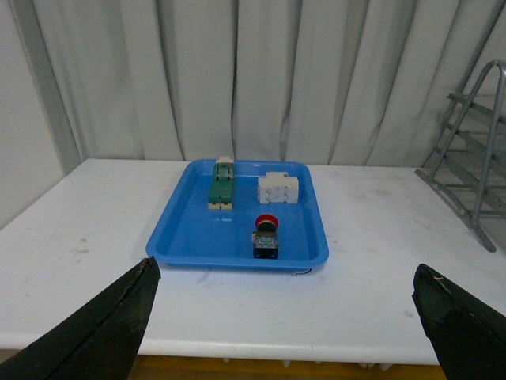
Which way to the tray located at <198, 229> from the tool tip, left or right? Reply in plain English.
To bring the tool in line with the tray located at <198, 229>, nudge it left.
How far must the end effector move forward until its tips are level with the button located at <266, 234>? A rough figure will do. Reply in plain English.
Only counting the approach direction, the button located at <266, 234> is forward of the fingertip plane by 31 centimeters.
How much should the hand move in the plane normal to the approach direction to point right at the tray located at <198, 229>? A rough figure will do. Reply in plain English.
The alignment correction needed for the tray located at <198, 229> in the tool frame is 10 centimeters left and 25 centimeters down.
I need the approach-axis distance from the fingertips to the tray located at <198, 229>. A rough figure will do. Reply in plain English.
In the pointing direction, the distance still to close between the jaws and the tray located at <198, 229> is 36 centimeters.
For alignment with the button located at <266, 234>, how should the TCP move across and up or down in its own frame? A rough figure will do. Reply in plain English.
The sideways and vertical offset from the gripper's axis to the button located at <266, 234> is 1 centimeter right and 22 centimeters down.
